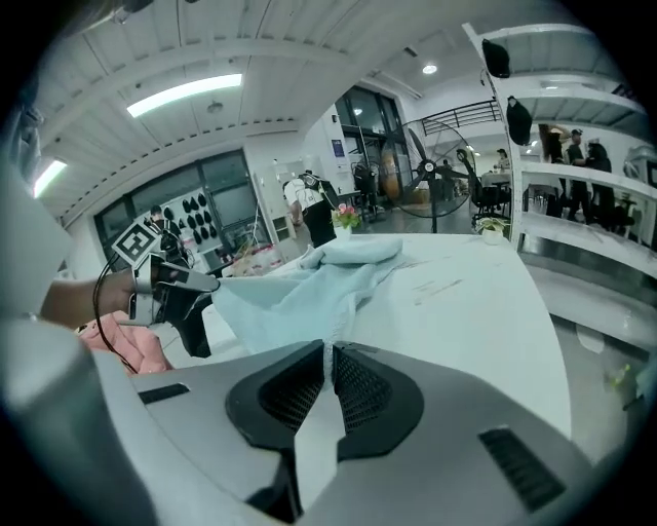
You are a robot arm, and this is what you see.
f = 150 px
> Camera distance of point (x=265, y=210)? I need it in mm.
2671 mm.
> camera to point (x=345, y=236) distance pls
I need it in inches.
26.4 in.
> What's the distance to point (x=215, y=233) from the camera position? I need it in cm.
264.5 cm.
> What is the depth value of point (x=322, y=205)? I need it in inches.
76.8 in.
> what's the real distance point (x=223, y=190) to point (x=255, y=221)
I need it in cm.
91.2 cm.
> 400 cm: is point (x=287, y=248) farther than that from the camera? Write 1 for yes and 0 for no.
0
